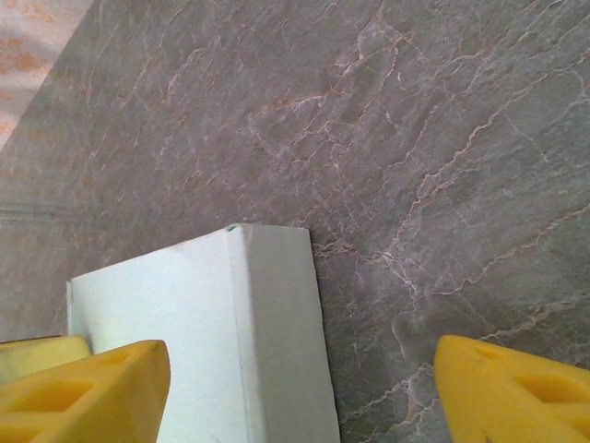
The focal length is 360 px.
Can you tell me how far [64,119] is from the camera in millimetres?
355

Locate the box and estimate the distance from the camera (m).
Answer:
(167, 315), 0.146 m

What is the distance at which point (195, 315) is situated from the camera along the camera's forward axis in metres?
0.134

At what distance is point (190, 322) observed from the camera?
13.6 cm

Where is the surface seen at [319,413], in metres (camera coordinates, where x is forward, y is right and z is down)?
(0.130, 0.008, 0.071)

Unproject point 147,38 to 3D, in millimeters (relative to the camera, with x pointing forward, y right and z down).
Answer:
(255, -108, -129)

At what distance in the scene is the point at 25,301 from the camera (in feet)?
1.299

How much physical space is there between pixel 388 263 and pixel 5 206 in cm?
54.6

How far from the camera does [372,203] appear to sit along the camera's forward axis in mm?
135

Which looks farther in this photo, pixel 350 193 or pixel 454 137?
pixel 350 193

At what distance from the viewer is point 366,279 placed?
13.5 cm

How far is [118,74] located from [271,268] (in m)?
0.242

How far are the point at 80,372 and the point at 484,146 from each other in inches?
4.81

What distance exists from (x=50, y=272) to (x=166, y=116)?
0.764 feet

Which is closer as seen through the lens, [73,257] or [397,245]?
[397,245]

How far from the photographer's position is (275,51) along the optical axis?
17.3 centimetres

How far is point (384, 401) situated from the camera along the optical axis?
127mm
